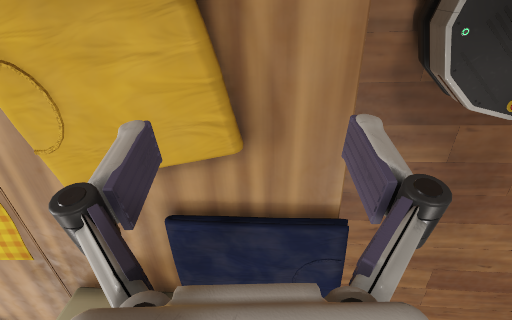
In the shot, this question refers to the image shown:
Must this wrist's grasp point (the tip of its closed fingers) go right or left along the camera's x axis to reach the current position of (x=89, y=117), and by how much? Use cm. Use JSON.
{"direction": "left", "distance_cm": 18.4}

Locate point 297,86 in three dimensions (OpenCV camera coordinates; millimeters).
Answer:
(44, -78, 300)

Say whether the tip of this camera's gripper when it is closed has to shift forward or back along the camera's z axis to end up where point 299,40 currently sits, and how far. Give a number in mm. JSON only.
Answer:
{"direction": "forward", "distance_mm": 140}

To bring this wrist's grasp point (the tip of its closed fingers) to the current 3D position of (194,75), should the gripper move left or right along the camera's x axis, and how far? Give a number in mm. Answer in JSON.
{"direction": "left", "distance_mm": 58}

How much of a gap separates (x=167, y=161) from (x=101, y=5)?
0.17 metres

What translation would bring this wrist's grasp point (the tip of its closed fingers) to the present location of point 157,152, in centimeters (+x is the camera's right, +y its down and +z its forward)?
(-4.5, 0.6, 0.1)

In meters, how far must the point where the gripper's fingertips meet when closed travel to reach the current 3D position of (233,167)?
0.23

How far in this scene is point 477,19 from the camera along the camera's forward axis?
767 mm

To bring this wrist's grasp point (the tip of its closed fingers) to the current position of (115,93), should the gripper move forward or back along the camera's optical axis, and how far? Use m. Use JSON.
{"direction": "forward", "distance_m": 0.161}

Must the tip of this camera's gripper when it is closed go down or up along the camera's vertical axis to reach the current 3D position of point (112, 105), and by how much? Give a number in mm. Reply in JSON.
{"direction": "up", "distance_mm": 50}

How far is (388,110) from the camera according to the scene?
1181 millimetres

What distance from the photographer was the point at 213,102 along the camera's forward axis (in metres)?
0.29

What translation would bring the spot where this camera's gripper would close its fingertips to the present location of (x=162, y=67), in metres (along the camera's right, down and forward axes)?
(-0.090, -0.082, 0.142)

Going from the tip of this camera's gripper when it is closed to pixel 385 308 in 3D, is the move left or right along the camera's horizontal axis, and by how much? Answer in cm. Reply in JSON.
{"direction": "right", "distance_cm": 2.7}

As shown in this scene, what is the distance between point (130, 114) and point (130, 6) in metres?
0.11

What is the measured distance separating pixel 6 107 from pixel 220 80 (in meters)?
0.25

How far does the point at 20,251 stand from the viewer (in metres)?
0.50

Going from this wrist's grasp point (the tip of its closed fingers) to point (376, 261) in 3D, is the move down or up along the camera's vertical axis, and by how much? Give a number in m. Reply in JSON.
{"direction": "down", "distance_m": 0.036}

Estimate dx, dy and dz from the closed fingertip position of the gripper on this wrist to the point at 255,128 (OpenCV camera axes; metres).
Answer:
(0.002, -0.028, 0.194)

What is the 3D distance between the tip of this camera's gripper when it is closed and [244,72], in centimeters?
18.1
